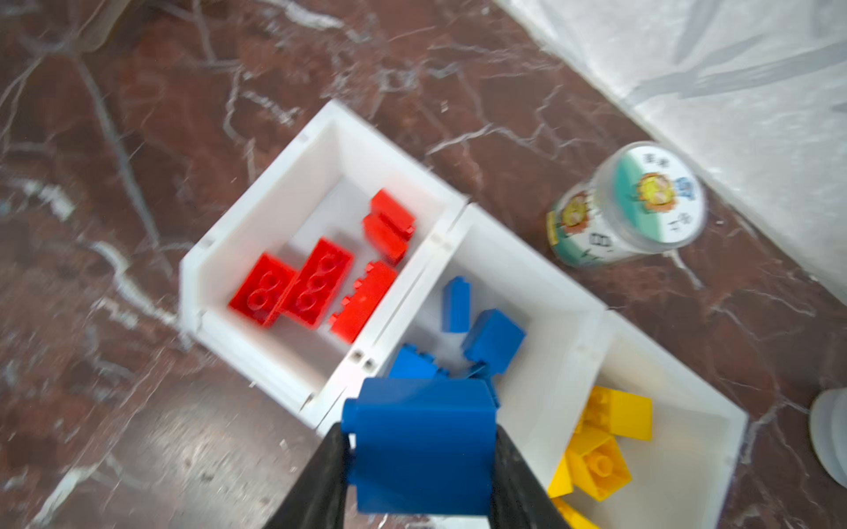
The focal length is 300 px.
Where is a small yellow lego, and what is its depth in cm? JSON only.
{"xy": [601, 474], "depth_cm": 22.0}
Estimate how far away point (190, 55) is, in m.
0.29
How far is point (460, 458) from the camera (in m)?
0.08
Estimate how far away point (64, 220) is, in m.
0.25
